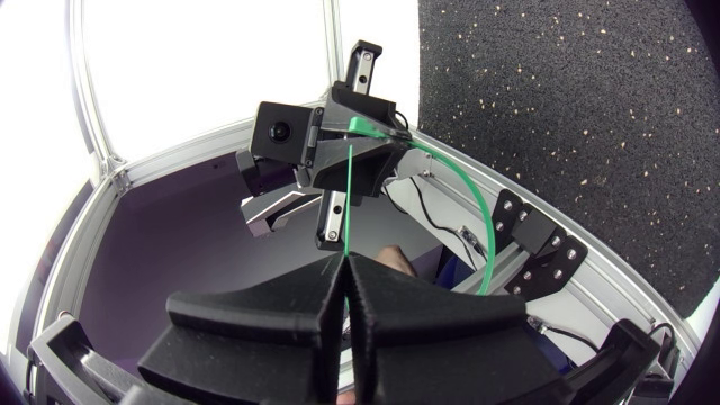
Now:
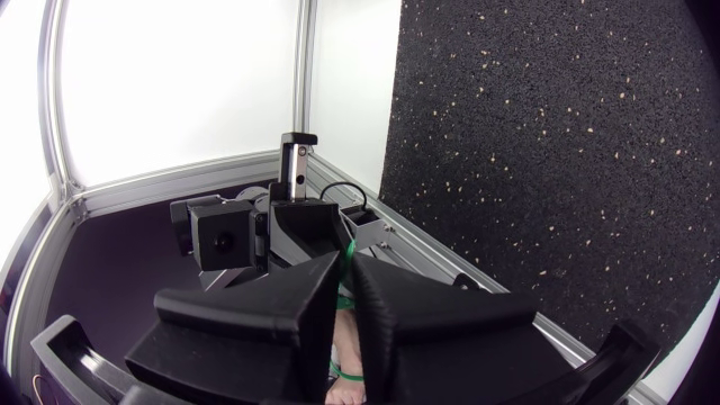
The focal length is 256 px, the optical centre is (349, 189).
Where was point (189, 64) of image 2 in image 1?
[219, 31]
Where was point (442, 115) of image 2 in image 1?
[467, 37]
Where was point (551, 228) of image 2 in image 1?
[585, 132]
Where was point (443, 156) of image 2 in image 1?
[474, 75]
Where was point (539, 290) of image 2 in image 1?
[583, 202]
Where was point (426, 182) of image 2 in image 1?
[461, 103]
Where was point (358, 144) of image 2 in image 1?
[393, 81]
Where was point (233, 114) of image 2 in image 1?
[268, 71]
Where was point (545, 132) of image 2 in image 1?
[562, 37]
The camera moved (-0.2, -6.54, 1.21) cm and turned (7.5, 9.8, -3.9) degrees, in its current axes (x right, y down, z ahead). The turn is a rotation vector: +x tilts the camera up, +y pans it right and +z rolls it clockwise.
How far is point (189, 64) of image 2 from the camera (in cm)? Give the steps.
Same point in image 1: (219, 31)
Lens distortion: too large to triangulate
Estimated depth ≈ 50.6 cm
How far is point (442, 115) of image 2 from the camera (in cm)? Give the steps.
Same point in image 1: (467, 37)
Lens distortion: too large to triangulate
Estimated depth ≈ 34.0 cm
